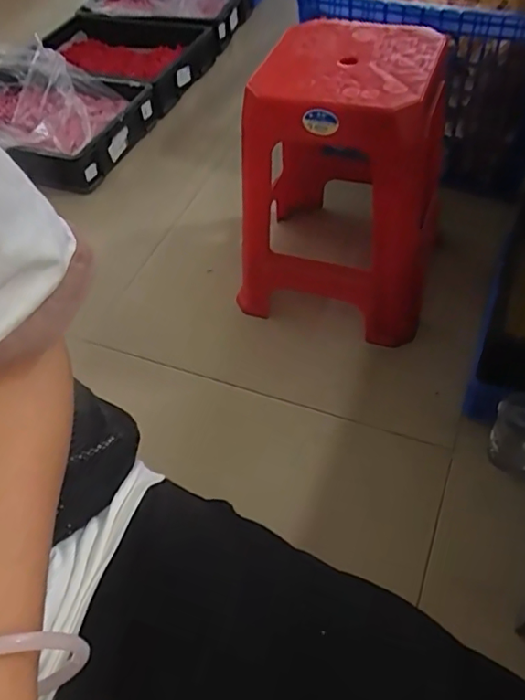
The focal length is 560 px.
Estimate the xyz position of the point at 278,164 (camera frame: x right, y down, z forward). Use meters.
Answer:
(0.037, -0.433, 1.308)

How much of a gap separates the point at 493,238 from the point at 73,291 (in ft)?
4.055

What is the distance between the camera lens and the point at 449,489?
1.009 metres

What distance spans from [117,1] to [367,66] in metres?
1.719

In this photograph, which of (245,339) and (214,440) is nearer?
(214,440)

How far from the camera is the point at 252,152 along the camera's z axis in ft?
3.366

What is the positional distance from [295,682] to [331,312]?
921mm

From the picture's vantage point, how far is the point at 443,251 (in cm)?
137.4

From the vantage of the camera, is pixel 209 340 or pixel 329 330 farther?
pixel 209 340

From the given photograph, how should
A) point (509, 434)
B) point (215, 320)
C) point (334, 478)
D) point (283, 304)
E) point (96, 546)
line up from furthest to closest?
point (215, 320), point (283, 304), point (334, 478), point (509, 434), point (96, 546)

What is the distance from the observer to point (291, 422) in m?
1.136

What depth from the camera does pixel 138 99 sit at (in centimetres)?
179.7

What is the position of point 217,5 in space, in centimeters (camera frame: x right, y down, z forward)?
(-18.7, -142.5, 231.9)

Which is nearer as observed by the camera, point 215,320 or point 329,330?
point 329,330

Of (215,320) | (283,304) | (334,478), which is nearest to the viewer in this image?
(334,478)

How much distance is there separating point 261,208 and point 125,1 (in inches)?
65.81

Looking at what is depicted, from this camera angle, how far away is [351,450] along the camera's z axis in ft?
3.617

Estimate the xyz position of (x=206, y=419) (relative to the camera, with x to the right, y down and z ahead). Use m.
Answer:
(-0.120, 0.149, 1.199)

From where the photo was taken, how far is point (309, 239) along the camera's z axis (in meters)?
1.509

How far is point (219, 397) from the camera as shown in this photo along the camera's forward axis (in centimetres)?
117.9

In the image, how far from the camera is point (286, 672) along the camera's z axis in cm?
31.6

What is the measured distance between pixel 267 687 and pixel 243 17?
2326mm

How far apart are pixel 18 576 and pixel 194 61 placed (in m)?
2.077
